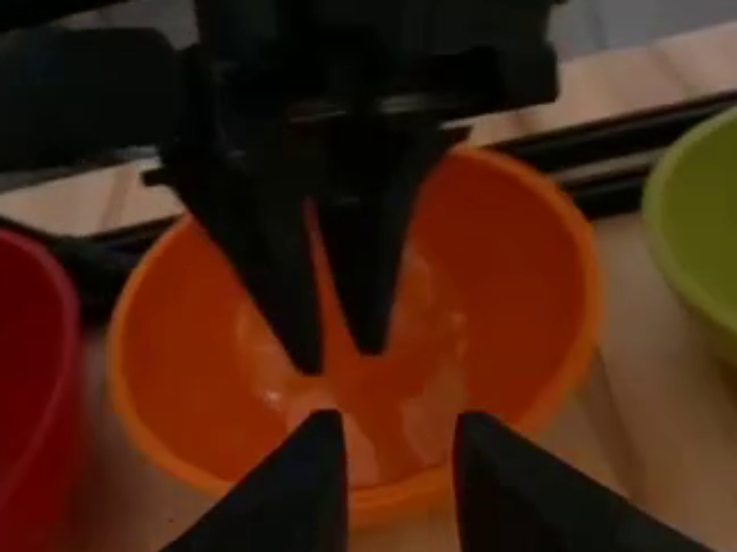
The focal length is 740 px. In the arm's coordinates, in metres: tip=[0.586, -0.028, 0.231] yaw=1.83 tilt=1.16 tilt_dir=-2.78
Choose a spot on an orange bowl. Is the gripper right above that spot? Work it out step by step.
Orange bowl: pixel (503, 294)
Spot straight below the gripper: below the picture
Error right in the picture ≈ 0.039 m
Error up in the picture ≈ 0.199 m
Picture right, in the arm's axes = (cos(yaw), sin(yaw)) = (cos(1.83), sin(1.83)) = (-0.256, 0.967)
Picture up, in the arm's axes = (-sin(yaw), cos(yaw)) = (-0.967, -0.256)
Move = error right × picture right + error up × picture up = 0.039 × (-0.256, 0.967) + 0.199 × (-0.967, -0.256) = (-0.202, -0.013) m
Target = tip + move = (0.586, -0.028) + (-0.202, -0.013) = (0.384, -0.041) m
Length of the move = √((-0.202)² + (-0.013)²) = 0.202 m
Lined up (within 0.02 m)? 0.202 ≥ 0.02, so no
